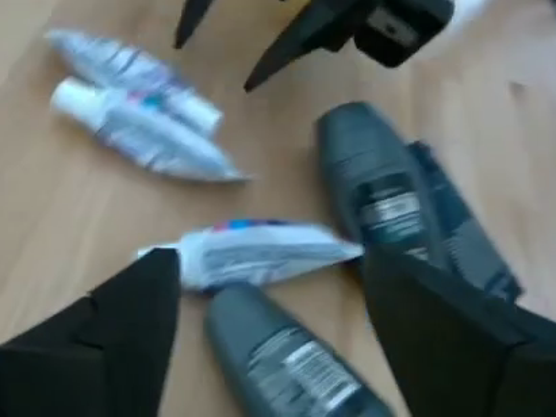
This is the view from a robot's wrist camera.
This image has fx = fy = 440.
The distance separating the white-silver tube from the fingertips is 70 mm.
